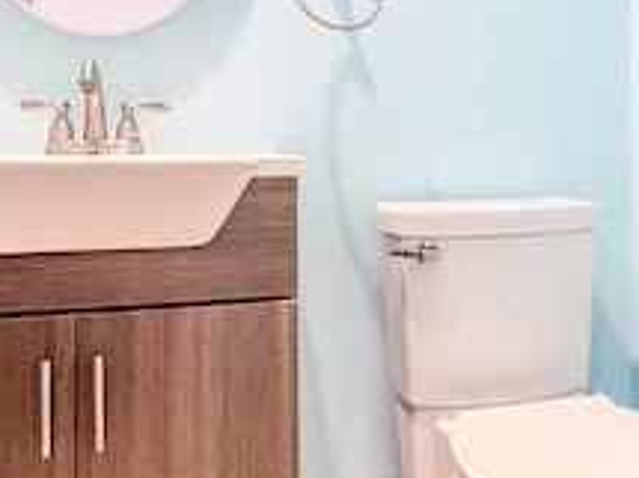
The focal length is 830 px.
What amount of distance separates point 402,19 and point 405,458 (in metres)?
0.79

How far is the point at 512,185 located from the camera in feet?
5.25

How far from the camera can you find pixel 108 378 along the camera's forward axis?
3.66 ft

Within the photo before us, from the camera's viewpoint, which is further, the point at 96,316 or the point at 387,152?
the point at 387,152

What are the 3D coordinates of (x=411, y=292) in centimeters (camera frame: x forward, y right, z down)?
(137, 16, 8)

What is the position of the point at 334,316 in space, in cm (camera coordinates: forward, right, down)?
(156, 4, 14)

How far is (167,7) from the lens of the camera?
144 centimetres

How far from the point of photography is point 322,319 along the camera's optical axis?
1557mm

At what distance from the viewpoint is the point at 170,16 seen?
1443 mm

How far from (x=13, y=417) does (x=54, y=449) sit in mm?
64

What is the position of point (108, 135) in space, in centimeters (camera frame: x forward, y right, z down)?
(143, -34, -18)

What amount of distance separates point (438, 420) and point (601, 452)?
1.04ft

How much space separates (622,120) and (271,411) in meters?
0.95

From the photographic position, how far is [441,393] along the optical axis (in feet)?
4.54

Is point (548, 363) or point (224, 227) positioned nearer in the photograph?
point (224, 227)

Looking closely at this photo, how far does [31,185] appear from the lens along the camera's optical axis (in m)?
1.02

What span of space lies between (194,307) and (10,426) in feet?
0.82

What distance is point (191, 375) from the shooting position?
113cm

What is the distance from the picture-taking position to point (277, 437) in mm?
1161

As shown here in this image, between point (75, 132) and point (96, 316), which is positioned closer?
point (96, 316)

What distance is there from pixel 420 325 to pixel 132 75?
642 millimetres
